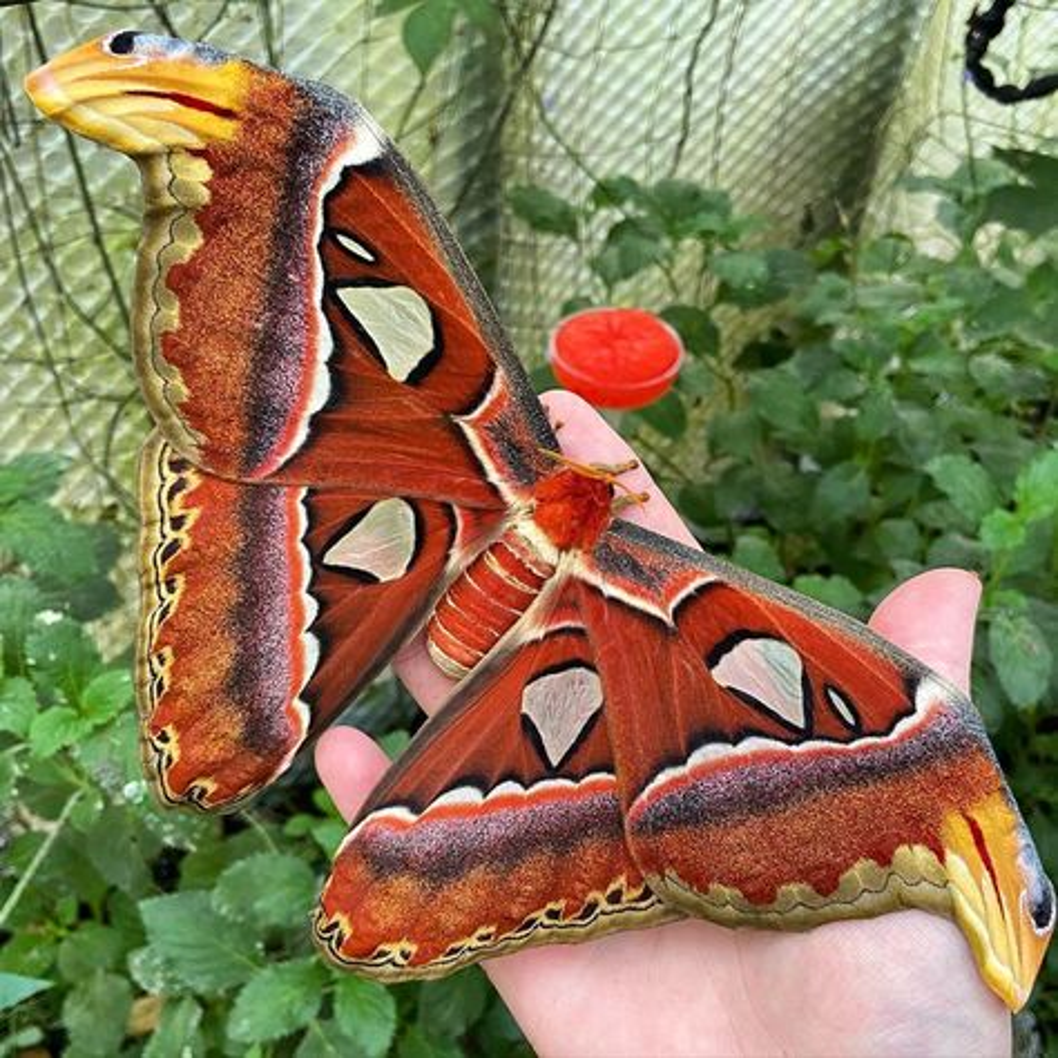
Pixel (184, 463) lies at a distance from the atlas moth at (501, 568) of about 6.0 centimetres.
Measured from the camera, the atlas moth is 35.7 centimetres away.
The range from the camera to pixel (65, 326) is 51.8 centimetres.
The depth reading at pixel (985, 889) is 31.1 centimetres.
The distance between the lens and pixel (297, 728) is 35.2 centimetres.
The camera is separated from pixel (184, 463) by 34.9 centimetres.
